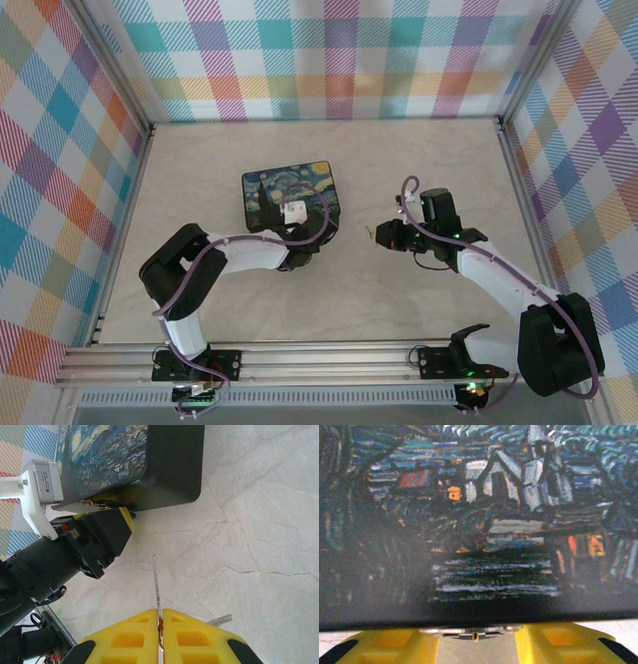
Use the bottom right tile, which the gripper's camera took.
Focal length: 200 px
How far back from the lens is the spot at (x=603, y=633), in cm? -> 6.6 centimeters
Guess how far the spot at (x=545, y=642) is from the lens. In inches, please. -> 2.4 inches
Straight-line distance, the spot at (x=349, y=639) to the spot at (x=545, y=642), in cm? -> 6.4 centimeters
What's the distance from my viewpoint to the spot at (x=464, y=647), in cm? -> 11.3 centimeters
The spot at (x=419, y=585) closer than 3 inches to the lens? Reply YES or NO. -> YES
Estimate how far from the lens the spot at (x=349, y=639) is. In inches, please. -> 2.5 inches
